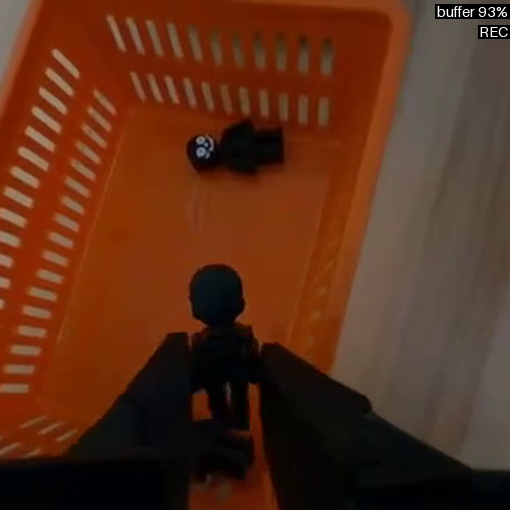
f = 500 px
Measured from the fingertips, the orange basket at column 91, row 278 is 10 cm away.
